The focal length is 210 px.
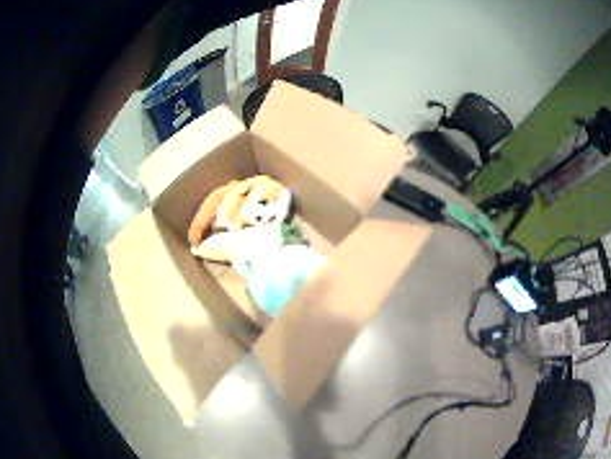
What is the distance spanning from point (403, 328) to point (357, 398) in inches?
6.37

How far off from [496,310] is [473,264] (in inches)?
5.34

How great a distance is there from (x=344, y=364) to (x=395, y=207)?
36.1 cm

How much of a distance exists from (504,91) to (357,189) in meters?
1.62

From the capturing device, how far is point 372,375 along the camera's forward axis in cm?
30.2

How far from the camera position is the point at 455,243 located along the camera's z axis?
431 millimetres

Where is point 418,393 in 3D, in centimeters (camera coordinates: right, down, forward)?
(18.6, 30.5, 26.7)

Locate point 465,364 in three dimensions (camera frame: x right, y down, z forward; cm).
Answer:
(30.4, 27.6, 27.5)

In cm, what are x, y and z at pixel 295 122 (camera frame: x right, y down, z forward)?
(-2.5, -15.5, 29.1)

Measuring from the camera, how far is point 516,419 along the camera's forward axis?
0.535 ft

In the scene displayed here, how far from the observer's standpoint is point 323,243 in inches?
15.84

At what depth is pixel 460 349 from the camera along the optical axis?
0.29m

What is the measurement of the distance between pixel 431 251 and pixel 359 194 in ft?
0.95

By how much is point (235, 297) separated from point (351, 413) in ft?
0.95

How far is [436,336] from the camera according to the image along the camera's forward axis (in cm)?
32.0

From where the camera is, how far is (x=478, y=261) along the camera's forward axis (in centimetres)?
39.7

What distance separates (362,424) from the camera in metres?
0.26

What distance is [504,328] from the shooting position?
284mm
